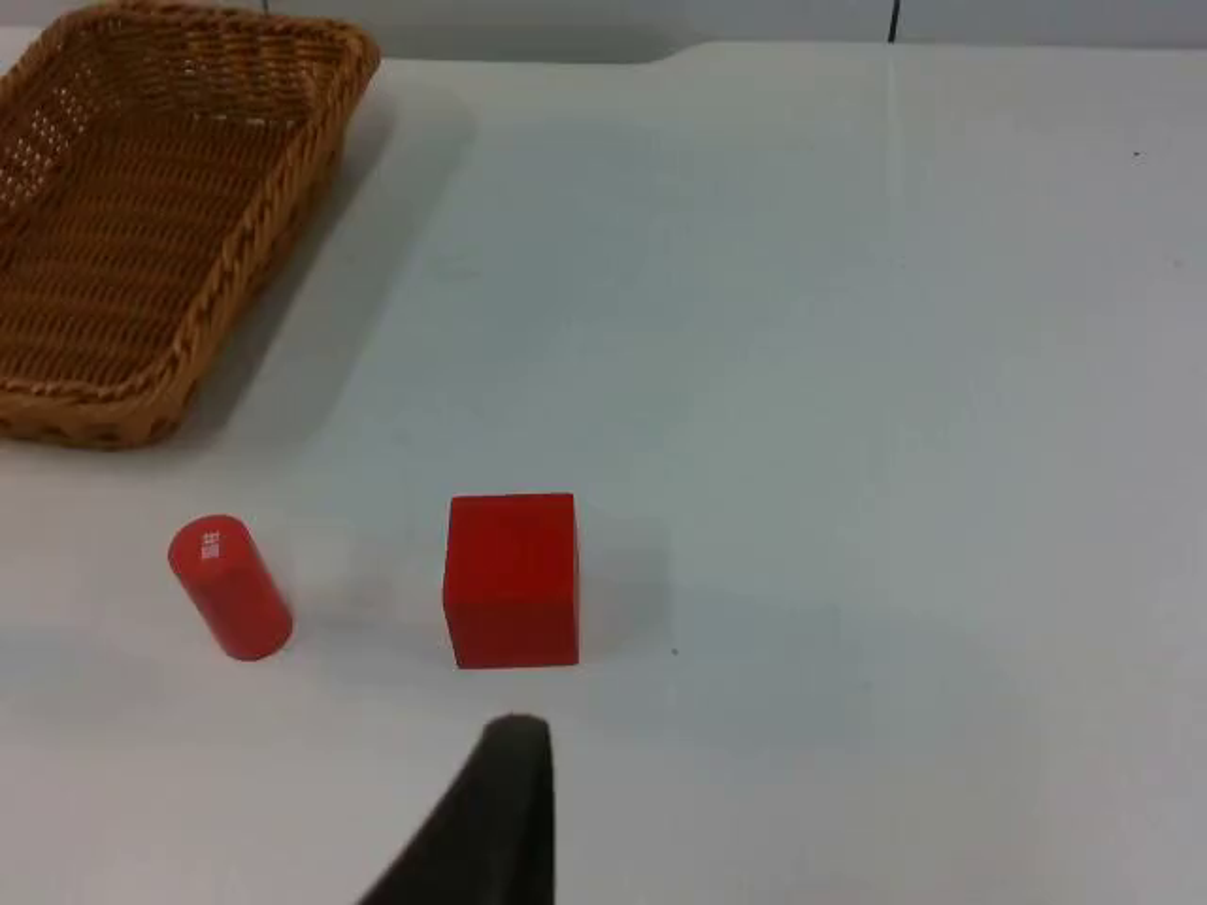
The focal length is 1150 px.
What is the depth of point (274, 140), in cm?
65.7
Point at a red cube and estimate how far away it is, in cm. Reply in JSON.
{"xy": [512, 577], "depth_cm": 40.6}
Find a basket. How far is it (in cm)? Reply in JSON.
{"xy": [114, 406], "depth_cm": 48.1}
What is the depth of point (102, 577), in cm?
47.8
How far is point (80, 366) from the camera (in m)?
0.544
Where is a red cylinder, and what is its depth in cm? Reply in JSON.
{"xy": [231, 591], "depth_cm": 41.2}
